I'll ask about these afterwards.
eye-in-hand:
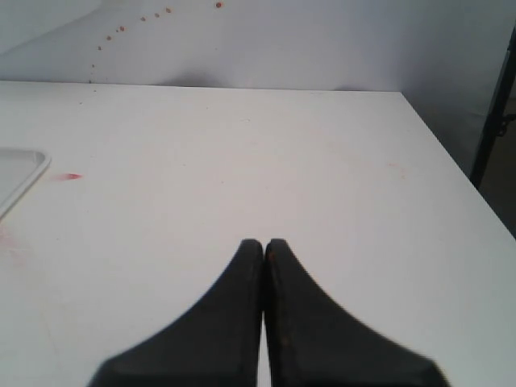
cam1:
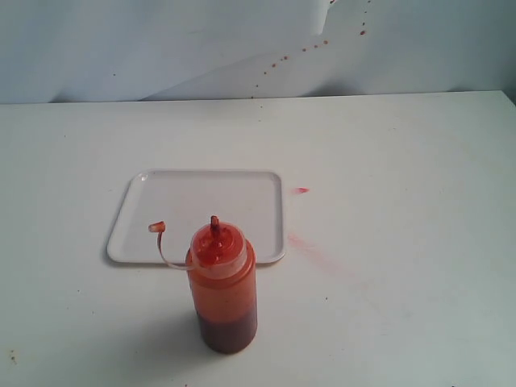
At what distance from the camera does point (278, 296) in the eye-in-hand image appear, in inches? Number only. 3.3
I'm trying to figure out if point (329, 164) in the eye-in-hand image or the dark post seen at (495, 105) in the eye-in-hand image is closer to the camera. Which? point (329, 164) in the eye-in-hand image
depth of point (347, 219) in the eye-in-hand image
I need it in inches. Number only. 16.8
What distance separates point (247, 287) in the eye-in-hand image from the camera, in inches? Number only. 3.4
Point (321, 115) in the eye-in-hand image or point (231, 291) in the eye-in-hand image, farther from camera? point (321, 115) in the eye-in-hand image
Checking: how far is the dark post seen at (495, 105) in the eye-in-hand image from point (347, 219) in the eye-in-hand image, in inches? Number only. 19.8
